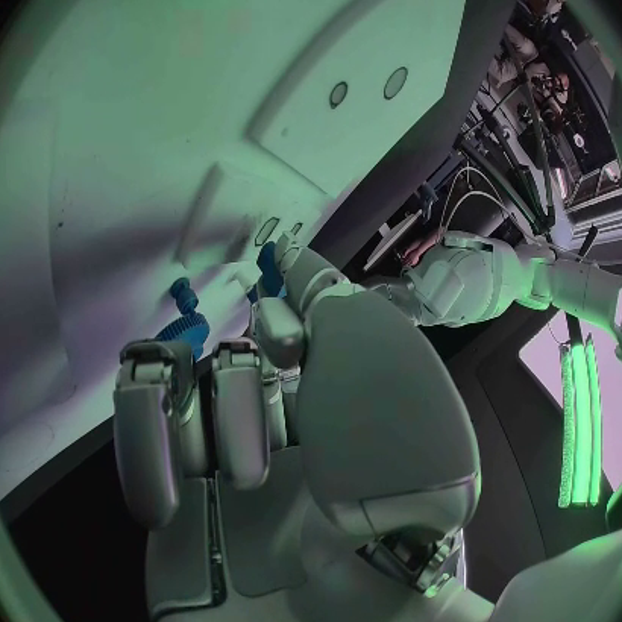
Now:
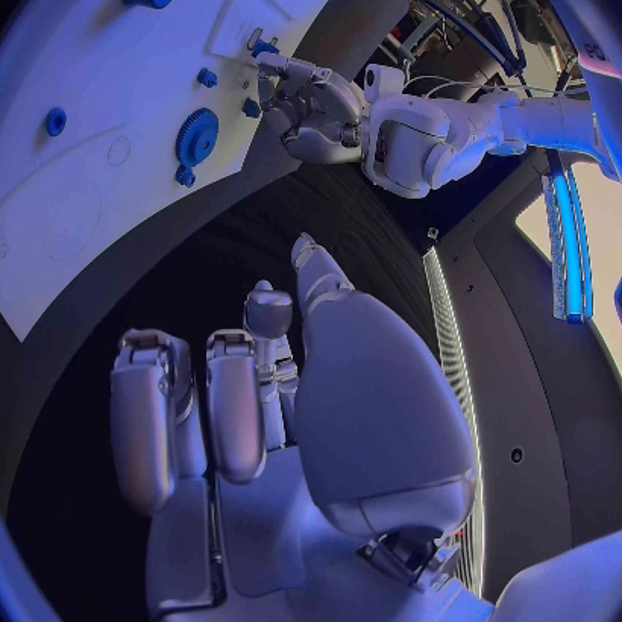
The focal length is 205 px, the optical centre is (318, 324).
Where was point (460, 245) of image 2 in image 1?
[462, 377]
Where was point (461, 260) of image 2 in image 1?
[462, 391]
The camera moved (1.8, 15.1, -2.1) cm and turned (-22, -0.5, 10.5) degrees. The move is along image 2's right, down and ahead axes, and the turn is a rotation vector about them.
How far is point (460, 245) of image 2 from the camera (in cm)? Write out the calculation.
Same point in image 1: (462, 377)
Lens distortion: too large to triangulate
Estimated depth ~ 235.3 cm
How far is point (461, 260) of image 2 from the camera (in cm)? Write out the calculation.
Same point in image 1: (462, 391)
Lens distortion: too large to triangulate
Estimated depth ~ 220.8 cm
